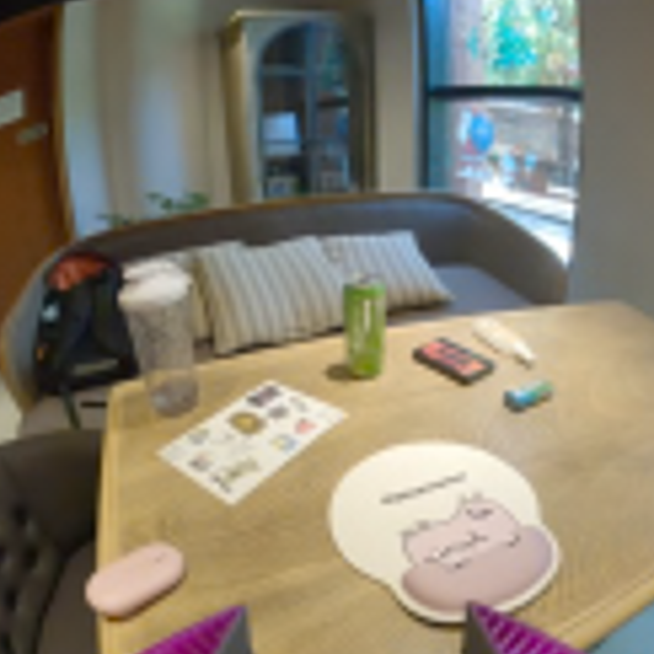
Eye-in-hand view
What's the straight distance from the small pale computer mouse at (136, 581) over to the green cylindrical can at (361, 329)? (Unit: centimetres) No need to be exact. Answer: 45 centimetres.
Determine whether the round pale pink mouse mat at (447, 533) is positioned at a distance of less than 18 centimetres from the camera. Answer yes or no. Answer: No.
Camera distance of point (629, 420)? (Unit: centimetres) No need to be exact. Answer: 58 centimetres.
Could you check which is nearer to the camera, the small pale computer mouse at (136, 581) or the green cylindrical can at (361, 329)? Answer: The small pale computer mouse.
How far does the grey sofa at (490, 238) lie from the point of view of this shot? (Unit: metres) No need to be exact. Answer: 1.75 metres.
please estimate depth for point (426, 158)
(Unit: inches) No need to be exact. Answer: 100 inches.
